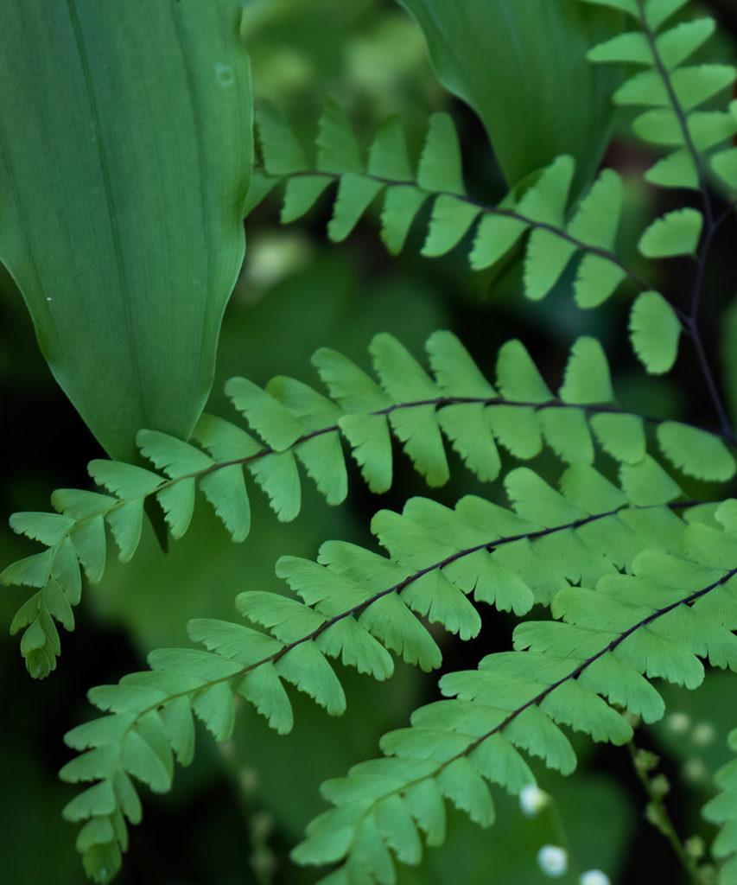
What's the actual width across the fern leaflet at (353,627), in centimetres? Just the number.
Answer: 3.1
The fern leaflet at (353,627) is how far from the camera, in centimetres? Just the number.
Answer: 28.4
